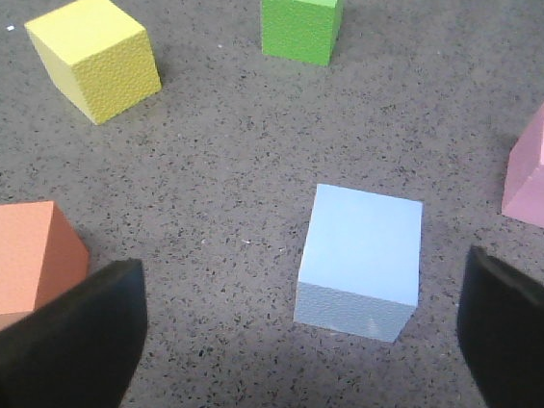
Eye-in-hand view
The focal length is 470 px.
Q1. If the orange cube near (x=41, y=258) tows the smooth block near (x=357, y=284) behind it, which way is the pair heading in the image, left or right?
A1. left

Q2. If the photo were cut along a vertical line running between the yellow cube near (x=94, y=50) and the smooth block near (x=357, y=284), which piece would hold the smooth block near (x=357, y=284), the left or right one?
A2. right

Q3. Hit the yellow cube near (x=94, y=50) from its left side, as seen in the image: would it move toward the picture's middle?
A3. yes

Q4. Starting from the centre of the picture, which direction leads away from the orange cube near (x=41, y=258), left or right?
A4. right

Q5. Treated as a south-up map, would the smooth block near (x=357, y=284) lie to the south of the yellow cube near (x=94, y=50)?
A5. no

